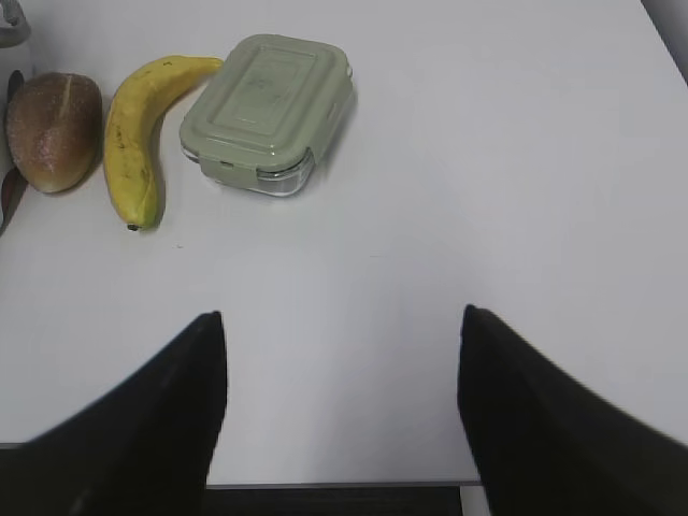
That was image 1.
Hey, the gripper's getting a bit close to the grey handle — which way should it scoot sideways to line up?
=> left
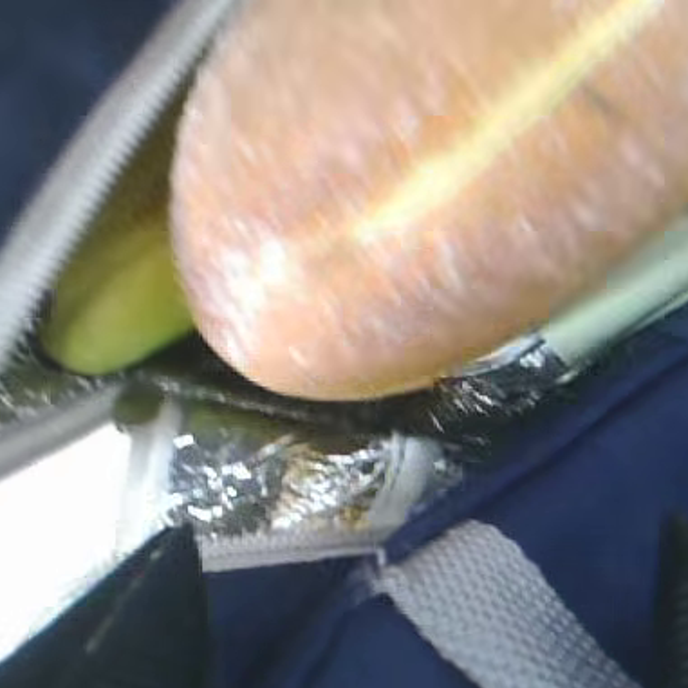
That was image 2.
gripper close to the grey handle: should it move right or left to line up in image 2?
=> right
